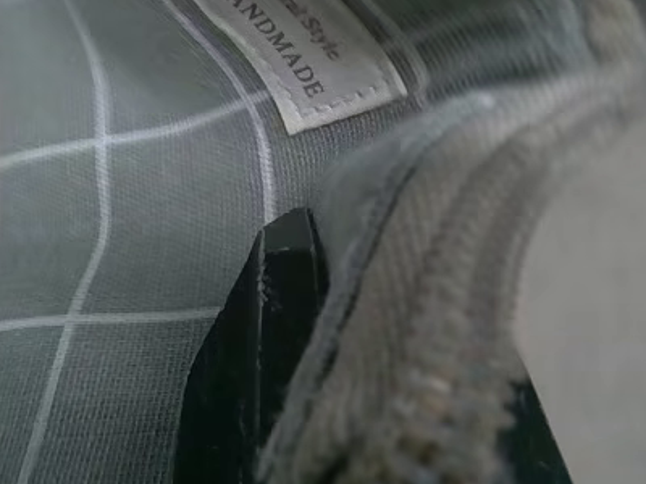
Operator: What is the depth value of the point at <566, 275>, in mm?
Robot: Approximately 115 millimeters.
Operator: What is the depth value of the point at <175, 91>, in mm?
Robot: Approximately 114 millimeters.
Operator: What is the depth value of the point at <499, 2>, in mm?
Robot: Approximately 82 millimeters.
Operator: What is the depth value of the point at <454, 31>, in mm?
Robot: Approximately 90 millimeters.
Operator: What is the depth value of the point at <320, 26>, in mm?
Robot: Approximately 101 millimeters.
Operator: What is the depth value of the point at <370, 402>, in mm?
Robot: Approximately 63 millimeters.
